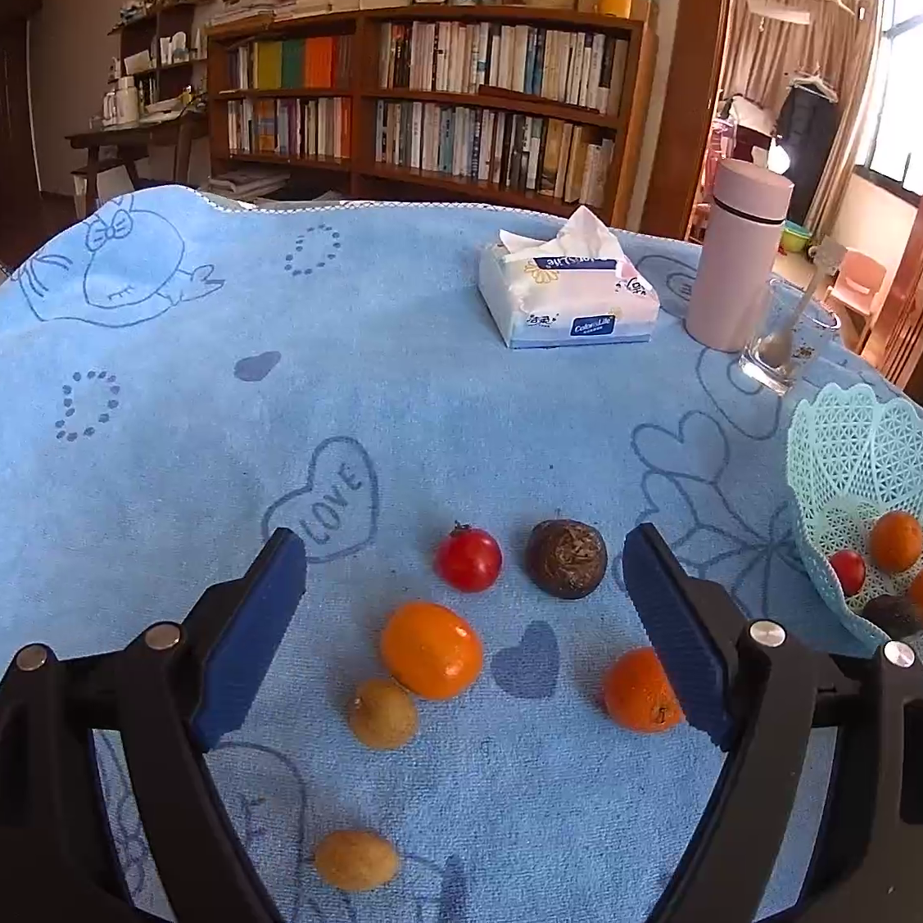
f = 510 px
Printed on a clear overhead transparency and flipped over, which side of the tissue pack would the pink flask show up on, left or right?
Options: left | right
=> left
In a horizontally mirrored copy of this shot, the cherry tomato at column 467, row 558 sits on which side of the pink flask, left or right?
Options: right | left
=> right
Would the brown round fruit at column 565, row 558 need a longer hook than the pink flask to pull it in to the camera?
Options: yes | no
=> no
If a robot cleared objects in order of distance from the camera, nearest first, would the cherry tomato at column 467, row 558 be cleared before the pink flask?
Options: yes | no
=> yes
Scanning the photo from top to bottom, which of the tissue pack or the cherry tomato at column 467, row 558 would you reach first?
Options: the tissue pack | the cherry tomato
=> the tissue pack
